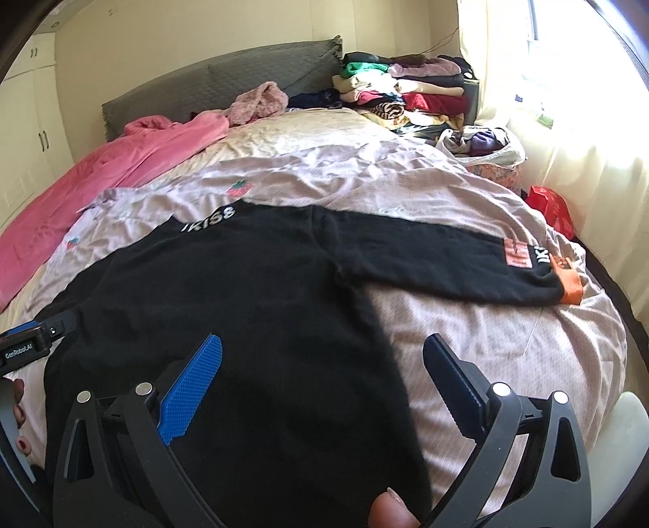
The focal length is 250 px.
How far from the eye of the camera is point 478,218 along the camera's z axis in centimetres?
33.3

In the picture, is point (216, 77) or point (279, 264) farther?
point (216, 77)

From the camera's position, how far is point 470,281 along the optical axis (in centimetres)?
23.5

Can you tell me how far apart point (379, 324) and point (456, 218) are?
23.2cm

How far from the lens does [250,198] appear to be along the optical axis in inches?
16.91

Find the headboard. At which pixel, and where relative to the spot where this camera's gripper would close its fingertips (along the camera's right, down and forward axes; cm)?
(243,77), offset (-61.7, -151.8, 133.5)

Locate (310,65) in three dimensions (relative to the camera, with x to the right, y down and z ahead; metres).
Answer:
(-0.094, -1.585, 1.483)

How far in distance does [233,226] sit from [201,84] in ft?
6.403

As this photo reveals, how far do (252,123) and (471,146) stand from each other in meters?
1.297

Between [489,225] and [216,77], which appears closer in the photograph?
[489,225]

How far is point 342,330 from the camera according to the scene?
0.678 ft

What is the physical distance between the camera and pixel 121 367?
174 mm

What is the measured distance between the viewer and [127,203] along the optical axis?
532mm

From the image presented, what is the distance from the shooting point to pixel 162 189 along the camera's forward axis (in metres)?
0.544

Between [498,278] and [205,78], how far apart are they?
7.310 feet

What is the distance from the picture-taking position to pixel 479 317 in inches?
8.18

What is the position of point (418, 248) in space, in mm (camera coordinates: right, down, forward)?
(114, -22, 280)

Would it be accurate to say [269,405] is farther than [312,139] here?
No

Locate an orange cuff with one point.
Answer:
(570, 284)
